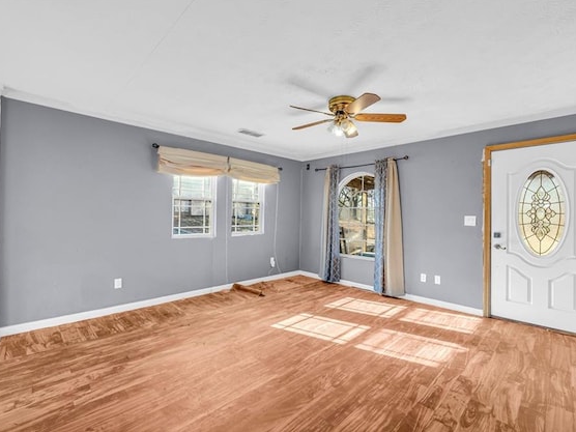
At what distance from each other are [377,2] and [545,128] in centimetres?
302

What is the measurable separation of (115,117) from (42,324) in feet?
8.32

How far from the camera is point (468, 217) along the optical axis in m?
3.90

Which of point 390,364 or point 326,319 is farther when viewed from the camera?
point 326,319

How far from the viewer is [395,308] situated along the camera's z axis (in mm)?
4096

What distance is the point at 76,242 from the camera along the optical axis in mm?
3577

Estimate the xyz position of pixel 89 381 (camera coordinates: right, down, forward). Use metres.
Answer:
(-1.51, 1.27, 2.33)

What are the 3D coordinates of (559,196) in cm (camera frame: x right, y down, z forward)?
(305, -22, 318)

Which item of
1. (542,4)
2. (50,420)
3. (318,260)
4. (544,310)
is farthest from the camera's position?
(318,260)

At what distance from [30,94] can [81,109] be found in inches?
17.4

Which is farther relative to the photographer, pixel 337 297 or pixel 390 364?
pixel 337 297

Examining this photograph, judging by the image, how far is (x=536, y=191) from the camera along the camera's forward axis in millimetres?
3357

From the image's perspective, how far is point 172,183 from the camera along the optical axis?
4397mm

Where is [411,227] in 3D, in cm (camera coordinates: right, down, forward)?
(193, 18, 450)

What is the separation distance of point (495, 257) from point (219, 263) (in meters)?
4.00

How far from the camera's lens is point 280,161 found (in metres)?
5.78

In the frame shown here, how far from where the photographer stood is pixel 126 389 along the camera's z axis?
2230 millimetres

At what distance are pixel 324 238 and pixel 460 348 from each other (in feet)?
9.99

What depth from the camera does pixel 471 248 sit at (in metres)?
3.87

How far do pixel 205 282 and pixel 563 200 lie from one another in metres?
4.80

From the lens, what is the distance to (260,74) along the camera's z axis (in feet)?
8.48

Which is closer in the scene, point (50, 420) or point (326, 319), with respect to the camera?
point (50, 420)

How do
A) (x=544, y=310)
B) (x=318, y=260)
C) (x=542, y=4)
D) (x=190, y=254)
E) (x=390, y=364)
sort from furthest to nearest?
(x=318, y=260) → (x=190, y=254) → (x=544, y=310) → (x=390, y=364) → (x=542, y=4)
